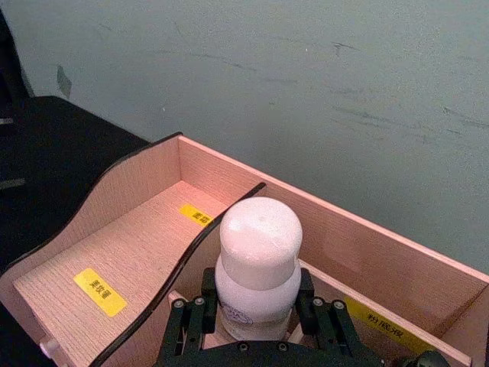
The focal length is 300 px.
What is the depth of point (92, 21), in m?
0.50
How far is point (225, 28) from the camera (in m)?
0.35
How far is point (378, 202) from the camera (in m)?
0.34
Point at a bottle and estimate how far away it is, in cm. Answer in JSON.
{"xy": [257, 267], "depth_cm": 11.9}
